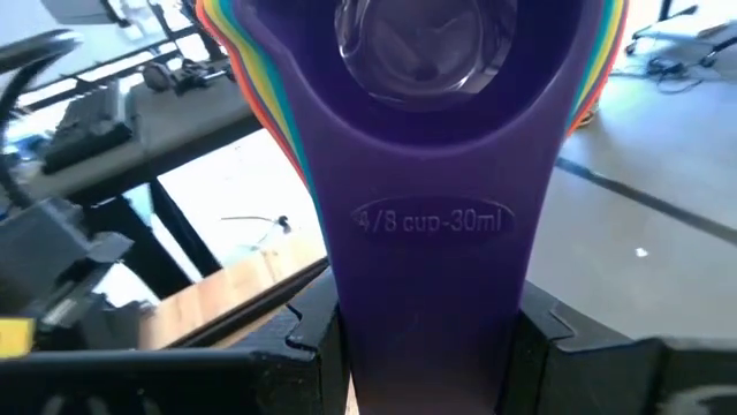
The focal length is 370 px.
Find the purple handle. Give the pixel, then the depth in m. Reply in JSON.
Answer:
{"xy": [432, 232], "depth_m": 0.067}

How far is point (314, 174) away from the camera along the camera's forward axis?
0.065m

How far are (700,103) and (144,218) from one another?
110.65 inches

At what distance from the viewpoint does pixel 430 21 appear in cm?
6.2

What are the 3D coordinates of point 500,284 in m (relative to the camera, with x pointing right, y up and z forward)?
(0.024, -0.015, 0.072)

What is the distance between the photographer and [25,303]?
0.637 feet

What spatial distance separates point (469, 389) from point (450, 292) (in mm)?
31

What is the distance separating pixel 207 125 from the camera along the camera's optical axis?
69.6 centimetres

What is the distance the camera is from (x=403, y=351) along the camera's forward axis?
3.22 inches

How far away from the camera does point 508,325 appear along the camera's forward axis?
7.9cm

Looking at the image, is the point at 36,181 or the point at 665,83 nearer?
the point at 36,181

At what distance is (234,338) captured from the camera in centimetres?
6.0

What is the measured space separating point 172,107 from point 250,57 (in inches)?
34.99

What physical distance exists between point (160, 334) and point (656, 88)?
118.18 inches

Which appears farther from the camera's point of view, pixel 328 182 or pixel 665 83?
pixel 665 83

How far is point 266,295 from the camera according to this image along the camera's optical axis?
0.496 metres

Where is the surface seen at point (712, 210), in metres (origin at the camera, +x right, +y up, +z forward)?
(1.399, -0.010, 1.534)

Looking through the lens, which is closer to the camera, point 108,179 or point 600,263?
point 108,179
